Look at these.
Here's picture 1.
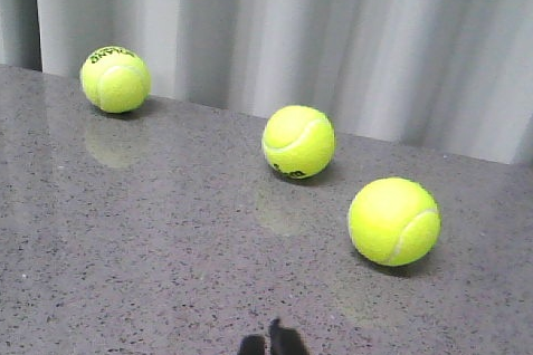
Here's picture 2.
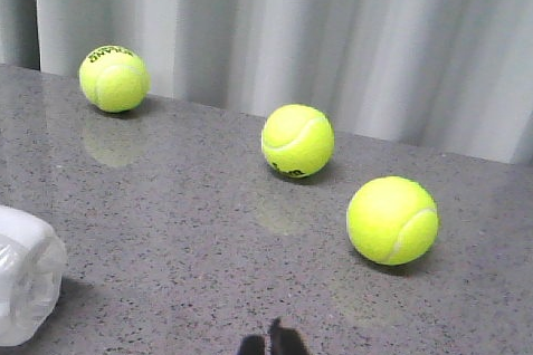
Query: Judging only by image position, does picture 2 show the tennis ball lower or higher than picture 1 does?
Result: lower
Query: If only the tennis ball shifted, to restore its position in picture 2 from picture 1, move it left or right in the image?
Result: right
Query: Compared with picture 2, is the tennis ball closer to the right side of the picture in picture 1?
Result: no
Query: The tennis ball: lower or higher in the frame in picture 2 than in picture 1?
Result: lower
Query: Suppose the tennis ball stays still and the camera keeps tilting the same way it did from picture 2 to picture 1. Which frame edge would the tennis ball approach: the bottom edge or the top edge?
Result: the top edge
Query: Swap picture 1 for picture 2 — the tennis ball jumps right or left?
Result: right
